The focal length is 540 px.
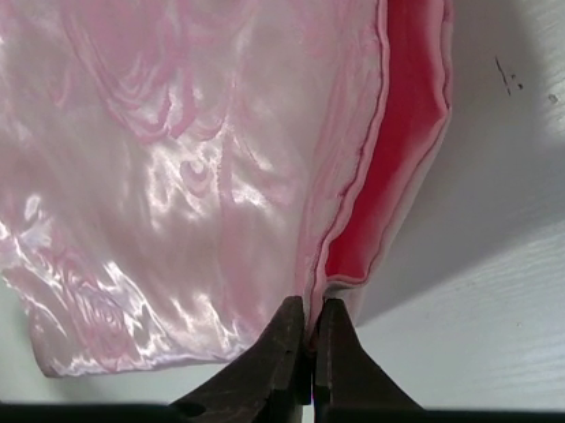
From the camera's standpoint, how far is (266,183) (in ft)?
0.840

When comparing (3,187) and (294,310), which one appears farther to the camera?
(3,187)

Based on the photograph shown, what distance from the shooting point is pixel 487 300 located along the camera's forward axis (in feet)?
0.664

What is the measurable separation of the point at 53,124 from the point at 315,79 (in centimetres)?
23.6

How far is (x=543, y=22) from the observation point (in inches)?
6.35

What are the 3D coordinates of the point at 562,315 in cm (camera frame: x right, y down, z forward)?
(10.2, 3.8, 18.4)

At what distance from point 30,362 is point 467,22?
2.060ft

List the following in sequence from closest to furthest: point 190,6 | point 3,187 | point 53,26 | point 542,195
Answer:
point 542,195
point 190,6
point 53,26
point 3,187

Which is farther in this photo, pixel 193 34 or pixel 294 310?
pixel 193 34

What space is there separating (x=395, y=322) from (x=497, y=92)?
0.363 feet

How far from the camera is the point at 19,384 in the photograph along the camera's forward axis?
702 millimetres

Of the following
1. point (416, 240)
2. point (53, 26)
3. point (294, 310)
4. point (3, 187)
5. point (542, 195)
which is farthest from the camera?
point (3, 187)

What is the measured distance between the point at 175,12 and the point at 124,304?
213mm

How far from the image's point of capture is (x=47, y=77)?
14.50 inches

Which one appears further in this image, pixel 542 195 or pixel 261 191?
pixel 261 191

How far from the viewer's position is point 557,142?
16.9cm

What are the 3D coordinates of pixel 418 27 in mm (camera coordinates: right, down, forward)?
(46, -62, 180)

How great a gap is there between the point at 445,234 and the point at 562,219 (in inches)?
1.74

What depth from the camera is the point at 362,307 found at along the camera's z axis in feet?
0.807

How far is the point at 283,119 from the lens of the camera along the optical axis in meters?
0.237

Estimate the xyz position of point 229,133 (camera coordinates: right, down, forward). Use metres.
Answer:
(-0.025, -0.038, 0.265)

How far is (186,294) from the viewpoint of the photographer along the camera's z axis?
0.331 m

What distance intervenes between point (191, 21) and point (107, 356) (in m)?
0.286
